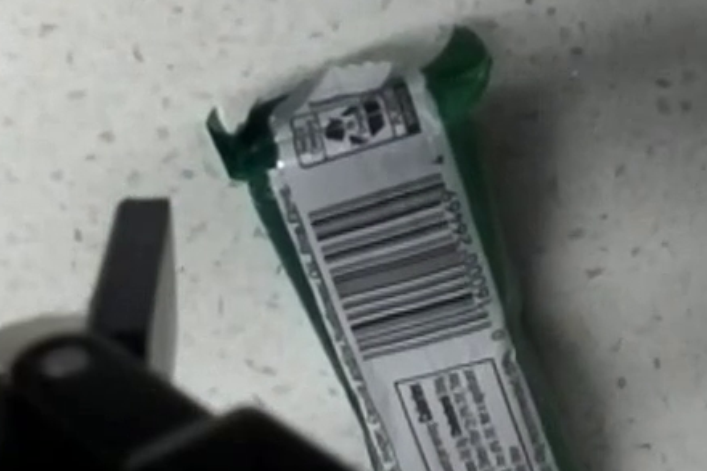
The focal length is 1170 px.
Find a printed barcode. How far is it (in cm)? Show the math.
Position in the image: (405, 274)
Edge pixels: (333, 290), (467, 247)
Span in pixels = sqrt((467 - 333)^2 + (290 - 247)^2) = 141 px
Actual span: about 2.6 cm
Distance = focal length * actual span / span in pixels = 1170 * 2.6 / 141 = 21.6 cm
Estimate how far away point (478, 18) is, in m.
0.221
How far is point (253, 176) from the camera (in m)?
0.211
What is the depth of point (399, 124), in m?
0.206
